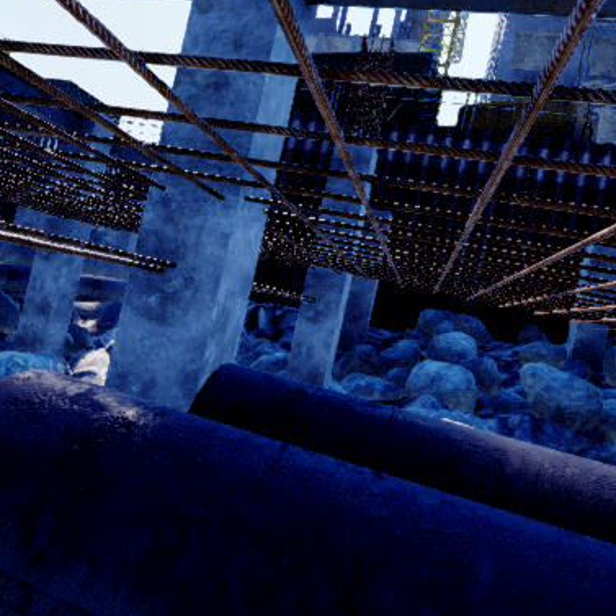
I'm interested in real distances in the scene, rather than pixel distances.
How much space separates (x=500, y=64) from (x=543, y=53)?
4.72m

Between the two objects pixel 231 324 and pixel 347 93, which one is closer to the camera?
pixel 231 324

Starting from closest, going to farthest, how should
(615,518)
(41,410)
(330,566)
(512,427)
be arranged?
(330,566), (41,410), (615,518), (512,427)

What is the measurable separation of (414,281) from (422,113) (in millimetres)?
11441

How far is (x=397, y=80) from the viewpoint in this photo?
1141mm

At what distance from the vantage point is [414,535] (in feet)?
2.94

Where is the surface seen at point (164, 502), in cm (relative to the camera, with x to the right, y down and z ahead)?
(-25, 33, 90)

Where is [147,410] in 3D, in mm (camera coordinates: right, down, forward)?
(-348, 217, 1118)

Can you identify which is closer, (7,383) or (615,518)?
(7,383)

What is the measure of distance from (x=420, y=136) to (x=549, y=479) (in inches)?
588

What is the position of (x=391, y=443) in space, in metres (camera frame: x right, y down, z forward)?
(0.25, 0.41, 1.68)

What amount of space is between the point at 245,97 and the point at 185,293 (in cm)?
124

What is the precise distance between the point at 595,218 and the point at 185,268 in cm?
1396

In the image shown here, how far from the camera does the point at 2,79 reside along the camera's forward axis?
7.10m

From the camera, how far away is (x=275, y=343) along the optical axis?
12.4m

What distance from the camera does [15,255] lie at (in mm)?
10411

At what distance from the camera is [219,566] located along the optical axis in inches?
32.7

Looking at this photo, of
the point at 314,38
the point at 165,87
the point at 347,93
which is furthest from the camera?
the point at 314,38

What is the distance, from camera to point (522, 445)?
1779mm

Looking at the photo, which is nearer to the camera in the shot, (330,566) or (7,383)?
(330,566)

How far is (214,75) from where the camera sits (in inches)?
122

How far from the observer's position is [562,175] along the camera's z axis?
14381 mm

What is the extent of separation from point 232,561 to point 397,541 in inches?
10.4
